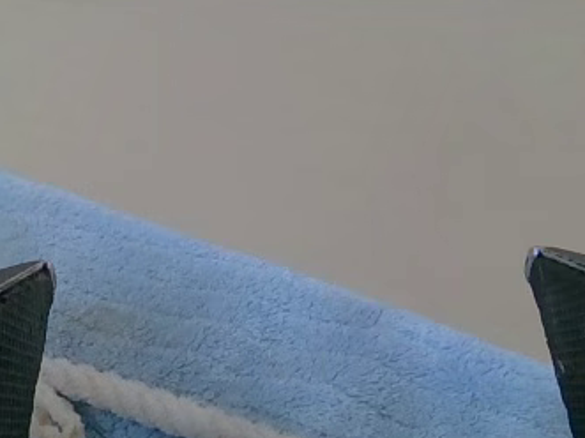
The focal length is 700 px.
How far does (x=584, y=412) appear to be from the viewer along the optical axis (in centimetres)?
9.1

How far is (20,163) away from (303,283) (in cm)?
12.4

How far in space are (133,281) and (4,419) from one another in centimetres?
11.6

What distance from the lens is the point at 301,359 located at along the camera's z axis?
171mm

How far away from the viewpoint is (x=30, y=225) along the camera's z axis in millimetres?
220

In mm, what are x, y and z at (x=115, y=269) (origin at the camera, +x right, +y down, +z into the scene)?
(-52, 15, 201)

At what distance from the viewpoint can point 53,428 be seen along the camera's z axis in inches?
5.79

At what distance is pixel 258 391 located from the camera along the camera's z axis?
16.2cm

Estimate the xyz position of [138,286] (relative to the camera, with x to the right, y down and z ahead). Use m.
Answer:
(-0.044, 0.019, 0.194)

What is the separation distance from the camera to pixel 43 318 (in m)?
0.10

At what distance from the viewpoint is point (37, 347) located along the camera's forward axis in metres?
0.10

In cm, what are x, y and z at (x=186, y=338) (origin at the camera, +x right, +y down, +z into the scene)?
(-2.7, 3.1, 17.6)

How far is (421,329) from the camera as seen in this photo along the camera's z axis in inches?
7.05

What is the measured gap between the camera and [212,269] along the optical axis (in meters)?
0.20
